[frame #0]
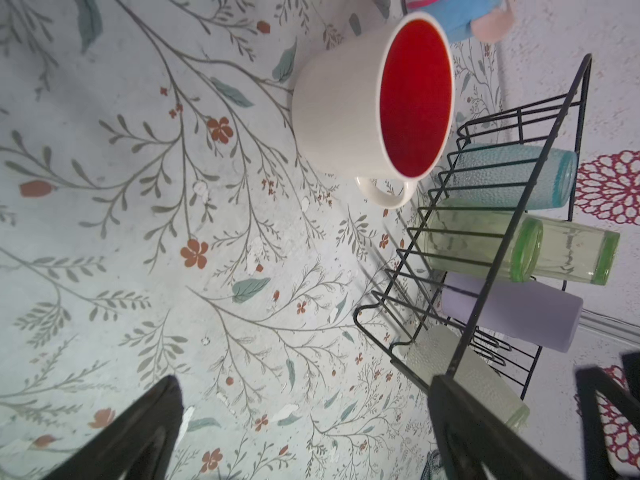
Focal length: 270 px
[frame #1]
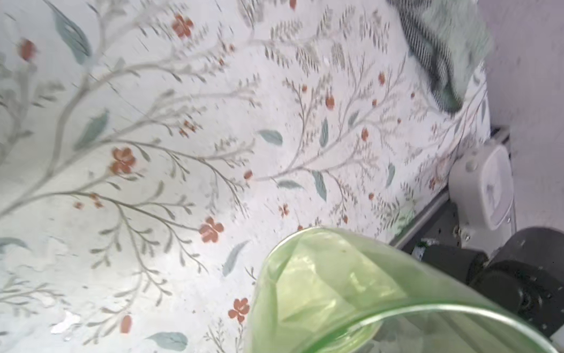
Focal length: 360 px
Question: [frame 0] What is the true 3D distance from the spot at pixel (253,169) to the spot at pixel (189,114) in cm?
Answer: 5.0 cm

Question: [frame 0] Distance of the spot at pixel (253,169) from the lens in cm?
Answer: 18.6 cm

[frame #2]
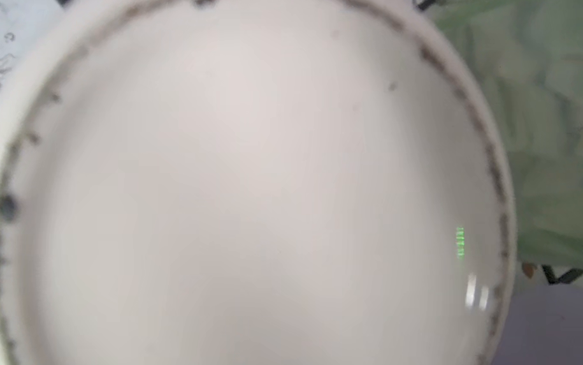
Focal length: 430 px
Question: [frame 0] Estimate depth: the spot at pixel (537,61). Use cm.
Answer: 41.6 cm

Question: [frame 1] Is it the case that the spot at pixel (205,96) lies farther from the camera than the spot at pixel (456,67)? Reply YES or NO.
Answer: NO

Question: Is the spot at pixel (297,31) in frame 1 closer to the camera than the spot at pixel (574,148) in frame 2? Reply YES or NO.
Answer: NO

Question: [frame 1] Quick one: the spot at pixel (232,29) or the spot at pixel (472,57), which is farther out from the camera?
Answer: the spot at pixel (472,57)

